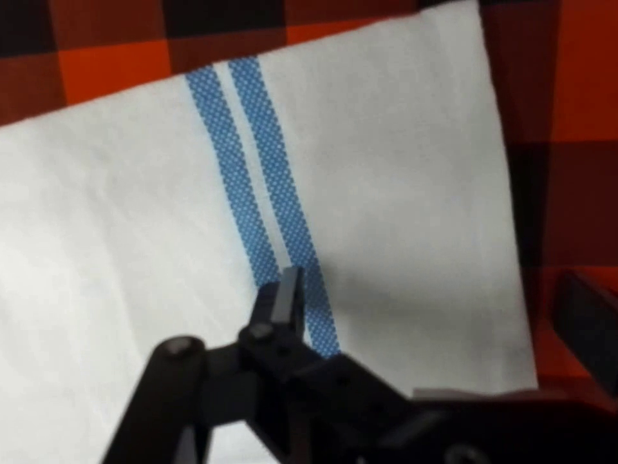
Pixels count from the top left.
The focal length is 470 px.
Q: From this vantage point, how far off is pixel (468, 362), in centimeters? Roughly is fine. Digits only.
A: 16
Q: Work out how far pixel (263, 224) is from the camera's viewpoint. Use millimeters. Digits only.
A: 166
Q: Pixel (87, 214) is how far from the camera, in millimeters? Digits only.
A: 180
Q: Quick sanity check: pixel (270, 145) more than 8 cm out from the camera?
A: Yes.
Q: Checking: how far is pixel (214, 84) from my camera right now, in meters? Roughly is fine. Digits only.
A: 0.16
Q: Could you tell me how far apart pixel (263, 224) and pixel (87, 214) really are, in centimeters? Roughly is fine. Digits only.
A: 7
